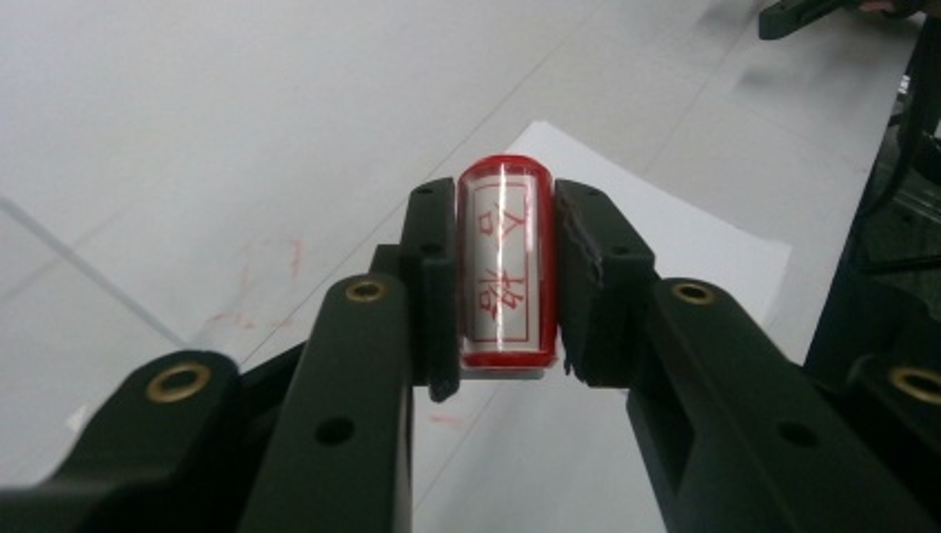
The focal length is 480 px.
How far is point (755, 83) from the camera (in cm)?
31.5
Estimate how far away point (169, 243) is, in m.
0.224
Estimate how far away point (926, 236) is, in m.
1.072
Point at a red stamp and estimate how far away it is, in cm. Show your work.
Location: (507, 265)
Endpoints: (507, 156), (507, 369)
Size in pixels = 369 − 156 = 213 px
Physical size ≈ 4.7 cm
Depth = focal length × physical size / size in pixels = 480 × 4.7 / 213 = 10.6 cm
